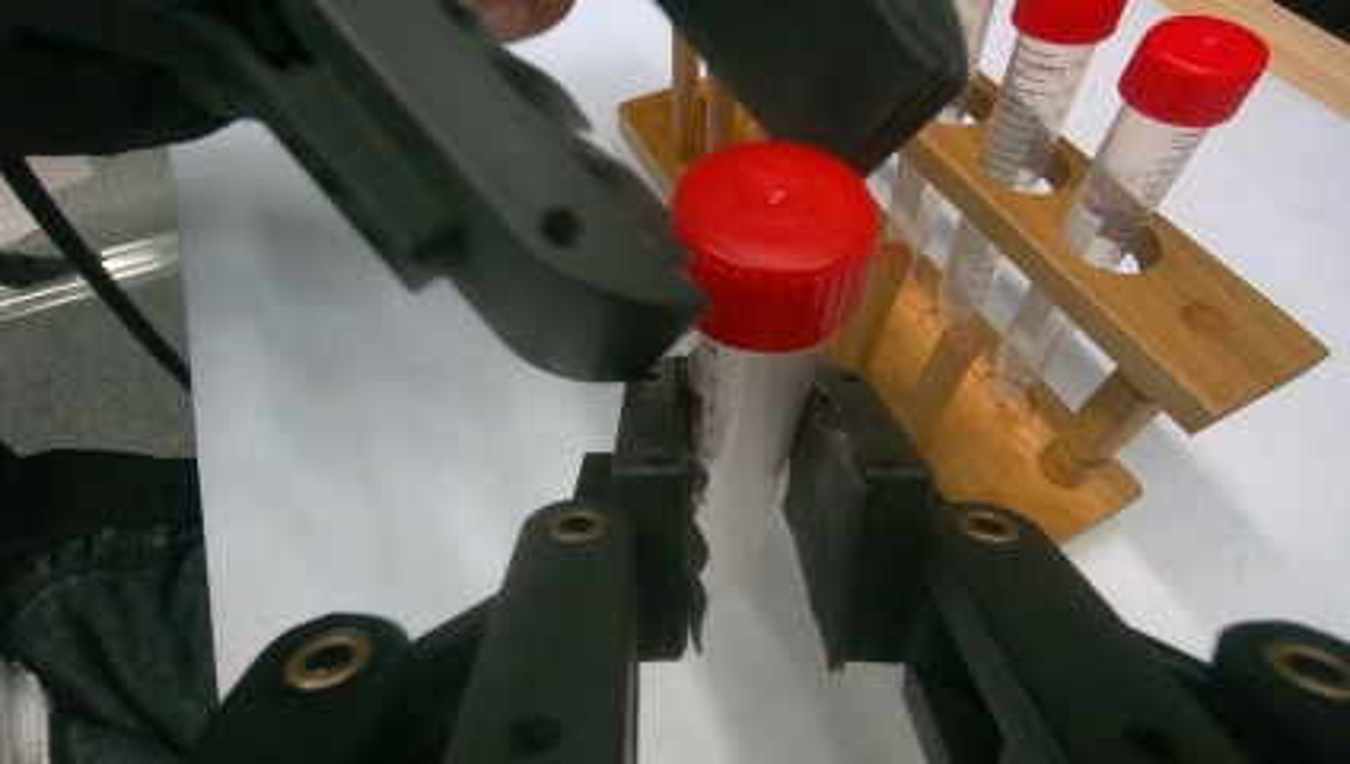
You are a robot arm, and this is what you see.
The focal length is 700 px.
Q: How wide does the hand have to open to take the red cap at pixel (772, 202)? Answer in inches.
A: ~0.5 in.
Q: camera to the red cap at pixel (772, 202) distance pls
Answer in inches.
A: ~2.2 in.
